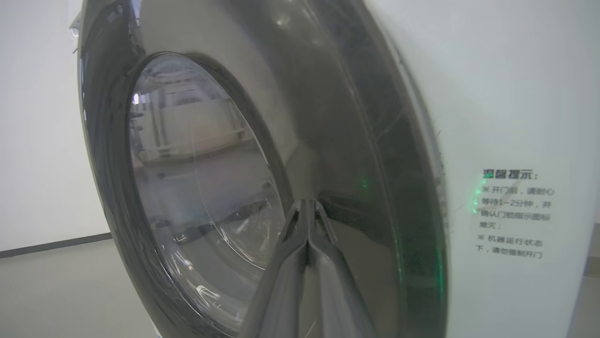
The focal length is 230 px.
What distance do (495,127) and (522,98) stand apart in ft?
0.041

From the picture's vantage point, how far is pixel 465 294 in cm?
10.2

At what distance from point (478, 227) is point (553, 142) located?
0.041 m

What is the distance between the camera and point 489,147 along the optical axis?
8.7 centimetres

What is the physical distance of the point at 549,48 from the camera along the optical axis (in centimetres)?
7.1

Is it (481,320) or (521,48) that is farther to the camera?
(481,320)

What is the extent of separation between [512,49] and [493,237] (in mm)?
72

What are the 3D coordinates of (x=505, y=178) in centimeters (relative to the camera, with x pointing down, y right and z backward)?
(0.4, 8.0, -8.6)

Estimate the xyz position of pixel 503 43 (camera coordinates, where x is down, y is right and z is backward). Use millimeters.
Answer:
(-44, 72, -77)

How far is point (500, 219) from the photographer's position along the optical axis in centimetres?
8.9

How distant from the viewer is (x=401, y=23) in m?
0.092

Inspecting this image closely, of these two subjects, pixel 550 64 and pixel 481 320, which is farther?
pixel 481 320

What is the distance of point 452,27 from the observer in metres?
0.084

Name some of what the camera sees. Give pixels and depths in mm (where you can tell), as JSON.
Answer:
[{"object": "glass", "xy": [196, 165]}, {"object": "sticker", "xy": [513, 213], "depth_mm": 87}]

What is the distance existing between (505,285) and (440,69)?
9.3 cm

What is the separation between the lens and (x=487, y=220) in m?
0.092

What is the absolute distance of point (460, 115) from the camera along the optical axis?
3.53 inches
